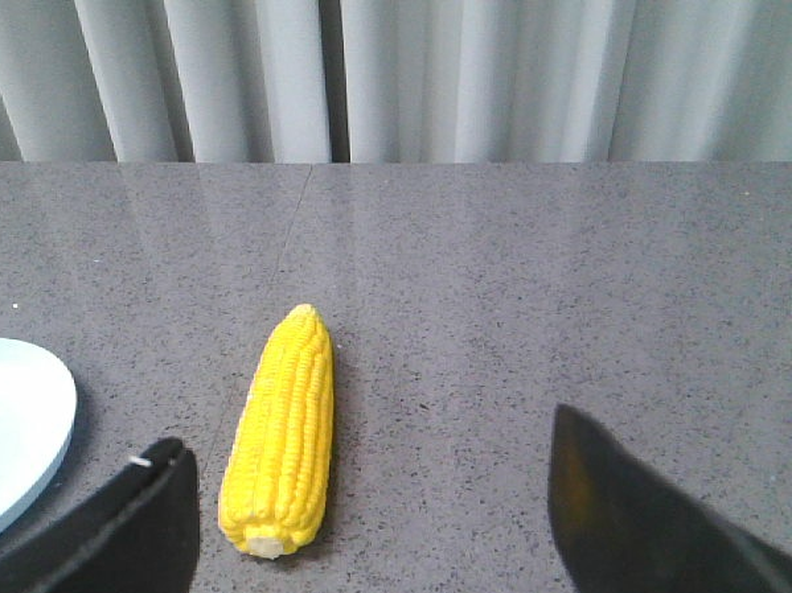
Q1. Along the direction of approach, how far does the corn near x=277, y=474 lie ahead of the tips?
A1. ~16.2 cm

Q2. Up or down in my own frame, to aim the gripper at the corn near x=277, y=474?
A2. down

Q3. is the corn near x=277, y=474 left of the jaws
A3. yes

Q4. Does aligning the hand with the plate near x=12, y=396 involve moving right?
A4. no

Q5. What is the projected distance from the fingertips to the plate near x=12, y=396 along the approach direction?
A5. ~26.9 cm

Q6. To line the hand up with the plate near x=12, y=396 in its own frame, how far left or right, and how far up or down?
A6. left 22.8 cm, then down 13.2 cm

